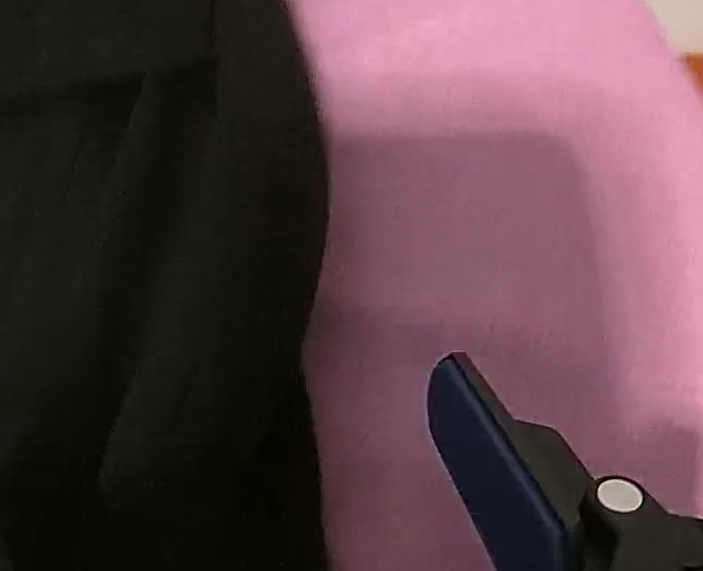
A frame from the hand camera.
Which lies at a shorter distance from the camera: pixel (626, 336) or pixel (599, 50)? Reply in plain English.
Comparing how far pixel (626, 336) and pixel (599, 50) are from the camera, the nearer is pixel (626, 336).
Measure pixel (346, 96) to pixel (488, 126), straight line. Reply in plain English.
The estimated distance from pixel (488, 126) to pixel (346, 96) is 45 mm.
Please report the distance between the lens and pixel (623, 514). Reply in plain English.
The z-distance from the camera to pixel (623, 514) is 78 mm.
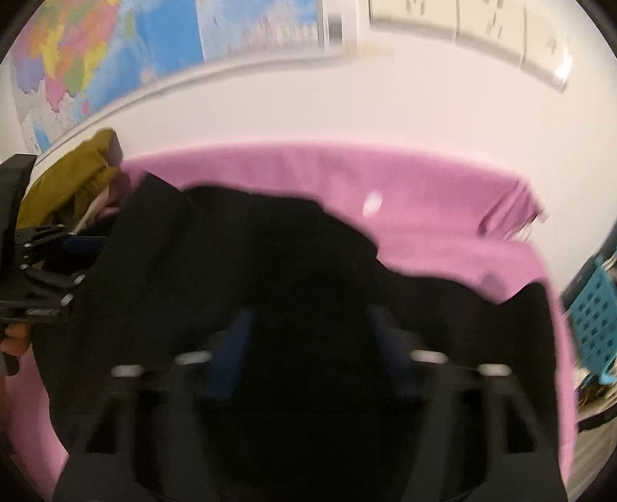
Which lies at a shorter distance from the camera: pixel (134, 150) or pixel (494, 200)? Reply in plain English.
Comparing how far pixel (134, 150) and pixel (494, 200) are from the camera, the nearer is pixel (494, 200).
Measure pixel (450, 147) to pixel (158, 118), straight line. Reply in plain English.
The estimated distance from pixel (158, 118) to pixel (450, 147) is 363 mm.
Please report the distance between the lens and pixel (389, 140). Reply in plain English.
The z-distance from the camera to pixel (389, 140) is 224 mm.
